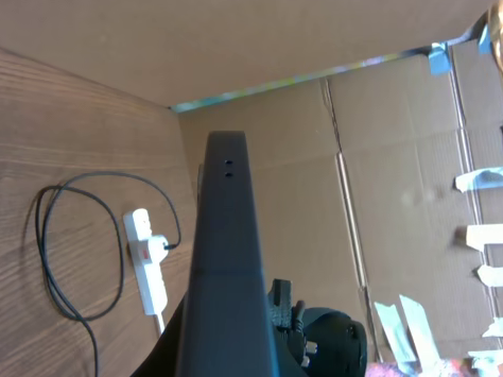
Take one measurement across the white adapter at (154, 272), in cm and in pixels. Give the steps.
Actual size ≈ 20.3 cm
Opposite edges: (139, 209), (163, 308)
Size in pixels = √((163 - 139)² + (308 - 209)²) = 102 px
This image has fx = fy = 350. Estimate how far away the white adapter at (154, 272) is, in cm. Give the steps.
Distance from the camera = focal length · actual size / size in pixels = 350 · 20.3 / 102 = 69.7 cm
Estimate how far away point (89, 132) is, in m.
0.612
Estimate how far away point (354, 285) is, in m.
0.960
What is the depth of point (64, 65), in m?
0.548
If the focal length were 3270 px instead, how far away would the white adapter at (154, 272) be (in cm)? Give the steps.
Distance from the camera = focal length · actual size / size in pixels = 3270 · 20.3 / 102 = 650.8 cm
